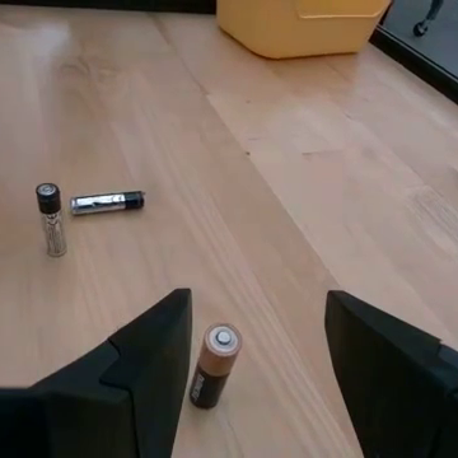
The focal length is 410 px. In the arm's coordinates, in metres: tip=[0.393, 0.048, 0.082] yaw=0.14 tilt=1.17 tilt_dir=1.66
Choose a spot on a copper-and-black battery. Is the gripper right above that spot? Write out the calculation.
Copper-and-black battery: pixel (222, 339)
Spot straight below the gripper: (223, 434)
Gap right in the image ~ -0.006 m
Gap up in the image ~ 0.015 m
Image right, in the arm's axes = (cos(yaw), sin(yaw)) = (cos(0.14), sin(0.14)) = (0.990, 0.140)
Image up, in the arm's axes = (-sin(yaw), cos(yaw)) = (-0.140, 0.990)
Move = gap right * image right + gap up * image up = -0.006 * (0.990, 0.140) + 0.015 * (-0.140, 0.990) = (-0.008, 0.014) m
Goal = tip + move = (0.393, 0.048) + (-0.008, 0.014) = (0.385, 0.062) m
Length of the move = sqrt((-0.008)**2 + 0.014**2) = 0.016 m
Lined up (within 0.02 m)? 0.016 < 0.02, so yes
